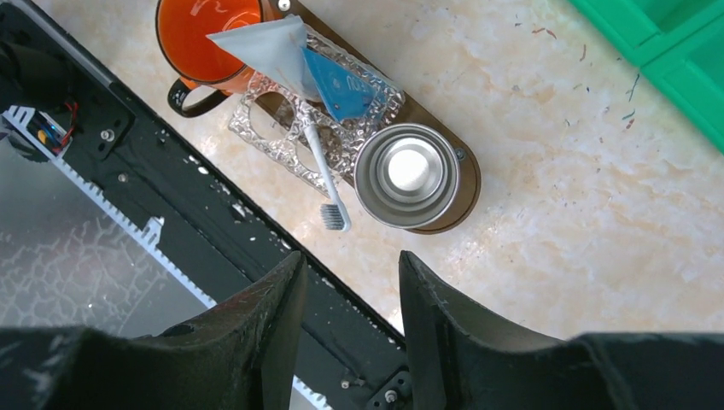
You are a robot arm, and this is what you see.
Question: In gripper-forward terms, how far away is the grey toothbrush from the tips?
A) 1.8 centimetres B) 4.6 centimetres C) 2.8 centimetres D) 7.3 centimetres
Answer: D

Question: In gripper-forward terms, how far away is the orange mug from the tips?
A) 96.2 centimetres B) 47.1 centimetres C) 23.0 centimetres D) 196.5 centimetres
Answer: C

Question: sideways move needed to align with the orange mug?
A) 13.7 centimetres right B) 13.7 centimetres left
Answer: B

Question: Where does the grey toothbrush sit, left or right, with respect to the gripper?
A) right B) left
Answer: B

